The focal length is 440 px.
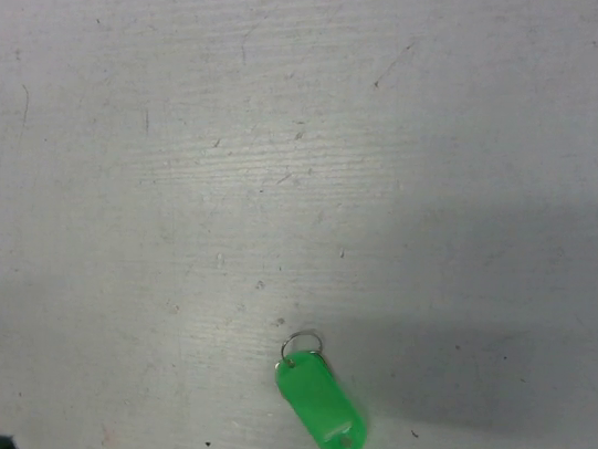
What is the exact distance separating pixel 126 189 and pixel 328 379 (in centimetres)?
11.5

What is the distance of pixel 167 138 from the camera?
17.6cm

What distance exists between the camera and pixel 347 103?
15.9 centimetres

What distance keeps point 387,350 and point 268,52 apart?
0.399ft

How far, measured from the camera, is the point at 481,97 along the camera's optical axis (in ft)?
0.490

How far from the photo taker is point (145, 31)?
0.171 m

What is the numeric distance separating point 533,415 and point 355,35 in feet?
0.499

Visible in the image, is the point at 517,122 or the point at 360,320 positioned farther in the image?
the point at 360,320

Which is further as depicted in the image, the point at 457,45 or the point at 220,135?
the point at 220,135

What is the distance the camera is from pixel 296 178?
0.167 metres

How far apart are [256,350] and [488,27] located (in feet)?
0.480

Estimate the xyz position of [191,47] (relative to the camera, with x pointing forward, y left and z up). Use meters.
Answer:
(0.168, 0.042, 0.069)

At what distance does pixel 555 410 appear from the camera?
0.524 feet

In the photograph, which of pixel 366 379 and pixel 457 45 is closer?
pixel 457 45

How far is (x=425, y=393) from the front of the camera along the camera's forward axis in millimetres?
169

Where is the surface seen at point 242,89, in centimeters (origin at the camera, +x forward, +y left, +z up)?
(16.6, 2.2, 5.2)

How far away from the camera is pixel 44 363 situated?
0.210m

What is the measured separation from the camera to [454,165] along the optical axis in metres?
0.154

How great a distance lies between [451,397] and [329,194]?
0.298 ft

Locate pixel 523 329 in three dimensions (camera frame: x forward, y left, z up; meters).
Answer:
(0.158, -0.080, -0.037)

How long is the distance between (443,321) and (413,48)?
0.321 ft
